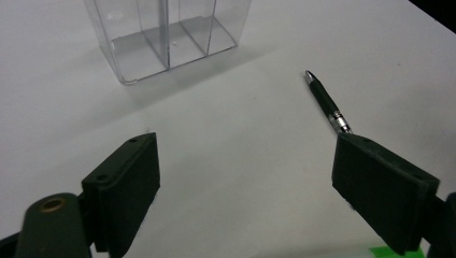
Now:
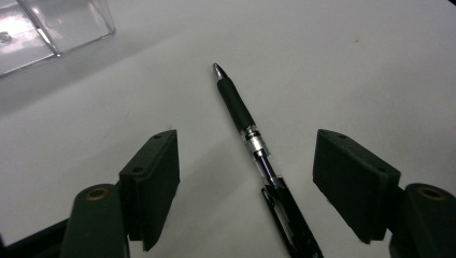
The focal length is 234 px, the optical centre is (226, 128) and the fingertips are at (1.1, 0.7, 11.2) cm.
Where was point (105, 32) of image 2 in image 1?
[233, 45]
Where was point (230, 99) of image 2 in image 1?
[321, 93]
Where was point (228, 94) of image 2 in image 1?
[319, 90]
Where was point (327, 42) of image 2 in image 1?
[378, 63]
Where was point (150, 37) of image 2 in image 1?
[260, 50]
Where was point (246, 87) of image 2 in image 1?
[328, 88]
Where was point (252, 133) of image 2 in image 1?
[338, 115]
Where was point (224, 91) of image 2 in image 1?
[315, 89]
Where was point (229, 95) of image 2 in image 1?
[319, 91]
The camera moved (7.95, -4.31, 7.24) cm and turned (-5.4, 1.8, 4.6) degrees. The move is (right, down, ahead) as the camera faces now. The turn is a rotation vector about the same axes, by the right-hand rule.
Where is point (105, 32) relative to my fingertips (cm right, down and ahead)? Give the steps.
Match in image 1: (233, 45)
Lens distortion: small
Without the rotation = (233, 45) rotated by (5.4, -1.8, -4.6) degrees = (218, 19)
Shift in x = 218 − 105 = 113 px
Pixels from centre = 218 − 226 = -8 px
Depth = (focal length × move right − pixels from centre × move ahead) ÷ shift = (234 × 7.95 − (-8) × 7.24) ÷ 113 = (1860.3 − (-57.92)) ÷ 113 = 1918.22 ÷ 113 = 17.0 cm
Right of the camera ≈ -8.9 cm
Down from the camera ≈ -7.1 cm
From the fingertips = (right, down, depth) − fingertips = (-8.9, -7.1, 17.0) − (1.1, 0.7, 11.2) = (-10.0, -7.8, 5.8) cm
Would the fingertips close on that exact spot? no
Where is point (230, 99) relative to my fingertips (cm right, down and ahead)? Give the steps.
Match in image 1: (321, 93)
Lens distortion: small
Without the rotation = (321, 93) rotated by (5.4, -1.8, -4.6) degrees = (310, 63)
Shift in x = 310 − 230 = 80 px
Pixels from centre = 310 − 226 = 84 px
Depth = (focal length × move right − pixels from centre × move ahead) ÷ shift = (234 × 7.95 − 84 × 7.24) ÷ 80 = (1860.3 − 608.16) ÷ 80 = 1252.14 ÷ 80 = 15.7 cm
Right of the camera = (x − centre x) × depth ÷ focal length = (230 − 226) × 15.7 ÷ 234 = 0.3 cm
Down from the camera = (y − centre y) × depth ÷ focal length = (99 − 128) × 15.7 ÷ 234 = -1.9 cm
From the fingertips = (right, down, depth) − fingertips = (0.3, -1.9, 15.7) − (1.1, 0.7, 11.2) = (-0.8, -2.6, 4.5) cm
Would the fingertips close on that exact spot? no
